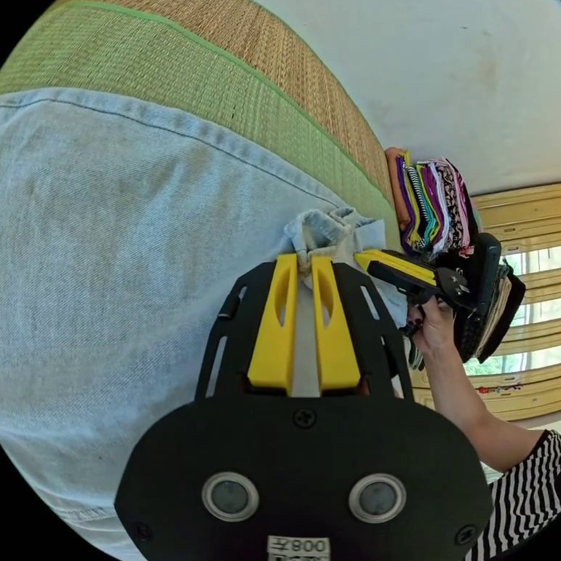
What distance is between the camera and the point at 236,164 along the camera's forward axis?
154 millimetres

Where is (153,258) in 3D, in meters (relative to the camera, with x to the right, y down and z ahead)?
(-0.075, -0.011, 0.110)

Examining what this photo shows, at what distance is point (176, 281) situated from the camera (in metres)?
0.121

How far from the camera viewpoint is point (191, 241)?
0.128 metres

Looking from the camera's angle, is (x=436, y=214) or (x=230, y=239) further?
(x=436, y=214)

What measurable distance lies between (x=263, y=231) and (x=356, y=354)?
132 millimetres

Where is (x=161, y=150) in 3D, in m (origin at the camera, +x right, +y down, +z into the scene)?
(-0.082, -0.083, 0.108)

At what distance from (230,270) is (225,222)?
3.6 centimetres

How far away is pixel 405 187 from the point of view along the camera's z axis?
1.953 ft

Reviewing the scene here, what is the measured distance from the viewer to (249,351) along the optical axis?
75 millimetres

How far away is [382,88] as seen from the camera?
35.3 centimetres

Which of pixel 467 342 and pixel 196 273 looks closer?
pixel 196 273

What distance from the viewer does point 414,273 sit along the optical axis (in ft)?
0.618

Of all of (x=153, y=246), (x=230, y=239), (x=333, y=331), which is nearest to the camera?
(x=333, y=331)

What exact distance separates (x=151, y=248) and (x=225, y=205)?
0.064 meters

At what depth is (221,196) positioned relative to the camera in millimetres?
145

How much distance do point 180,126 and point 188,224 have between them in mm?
77

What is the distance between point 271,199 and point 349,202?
0.204 metres

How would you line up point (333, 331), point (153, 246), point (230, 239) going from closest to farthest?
point (333, 331) → point (153, 246) → point (230, 239)

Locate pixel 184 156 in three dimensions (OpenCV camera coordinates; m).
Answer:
(-0.070, -0.084, 0.120)

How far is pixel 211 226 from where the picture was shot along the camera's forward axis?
139mm

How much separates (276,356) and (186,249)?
0.092m
